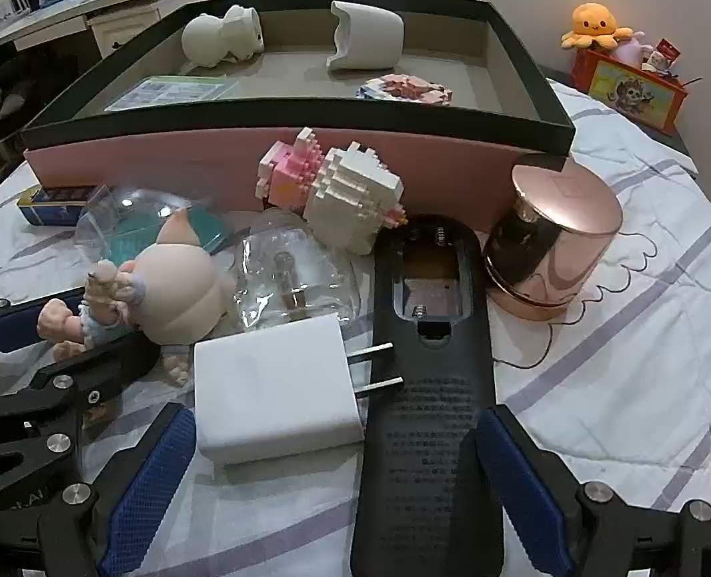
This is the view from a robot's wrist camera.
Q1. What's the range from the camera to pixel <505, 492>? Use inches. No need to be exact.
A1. 4 inches.

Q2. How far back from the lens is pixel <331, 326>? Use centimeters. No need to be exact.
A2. 13 centimeters.

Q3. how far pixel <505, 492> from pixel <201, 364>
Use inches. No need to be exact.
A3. 4 inches.

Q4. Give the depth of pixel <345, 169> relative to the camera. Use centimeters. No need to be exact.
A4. 14 centimeters.

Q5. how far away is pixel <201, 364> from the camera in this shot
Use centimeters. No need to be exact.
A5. 12 centimeters.

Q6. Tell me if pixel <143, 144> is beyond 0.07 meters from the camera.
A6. Yes.

